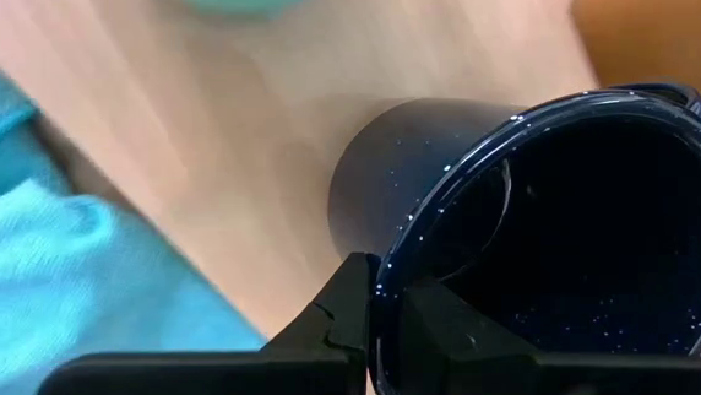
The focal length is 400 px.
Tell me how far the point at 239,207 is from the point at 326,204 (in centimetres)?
3.8

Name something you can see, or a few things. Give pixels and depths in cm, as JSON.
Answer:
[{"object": "crumpled light blue cloth", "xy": [25, 263], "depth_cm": 15.2}]

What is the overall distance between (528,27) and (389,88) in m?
0.069

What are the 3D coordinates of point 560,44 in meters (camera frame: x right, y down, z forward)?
(0.096, -0.070, 0.181)

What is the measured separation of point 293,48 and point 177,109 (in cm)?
5.1

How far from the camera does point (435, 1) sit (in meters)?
0.164

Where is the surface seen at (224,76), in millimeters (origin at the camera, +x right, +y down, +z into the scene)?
(-49, -47, 155)

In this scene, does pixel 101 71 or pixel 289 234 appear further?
pixel 289 234

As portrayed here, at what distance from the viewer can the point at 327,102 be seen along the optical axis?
0.166 meters

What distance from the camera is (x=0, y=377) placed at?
15.5 cm

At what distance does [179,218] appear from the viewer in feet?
0.540

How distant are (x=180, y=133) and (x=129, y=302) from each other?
8.0 centimetres

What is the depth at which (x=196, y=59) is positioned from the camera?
0.151m

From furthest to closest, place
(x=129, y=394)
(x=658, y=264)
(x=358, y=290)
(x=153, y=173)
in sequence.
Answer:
1. (x=153, y=173)
2. (x=658, y=264)
3. (x=358, y=290)
4. (x=129, y=394)

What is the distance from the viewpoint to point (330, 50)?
0.161 meters

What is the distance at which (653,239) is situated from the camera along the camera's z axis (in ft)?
0.393

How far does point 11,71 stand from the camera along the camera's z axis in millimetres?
137

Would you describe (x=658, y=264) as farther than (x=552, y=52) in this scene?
No
